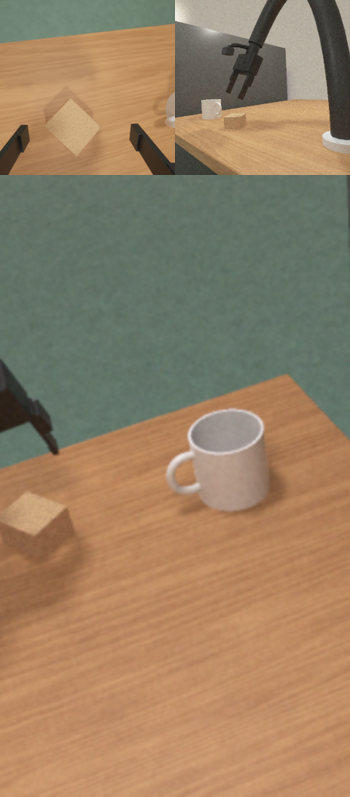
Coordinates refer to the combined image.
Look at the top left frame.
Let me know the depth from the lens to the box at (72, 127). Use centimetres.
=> 19.3 centimetres
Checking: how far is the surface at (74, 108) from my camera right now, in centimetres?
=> 19.8 centimetres
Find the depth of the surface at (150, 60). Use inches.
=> 11.4 inches
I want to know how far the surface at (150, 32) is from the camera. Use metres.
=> 0.301 metres
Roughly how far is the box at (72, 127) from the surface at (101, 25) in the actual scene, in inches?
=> 45.3 inches
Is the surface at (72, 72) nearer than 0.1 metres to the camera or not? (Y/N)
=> N
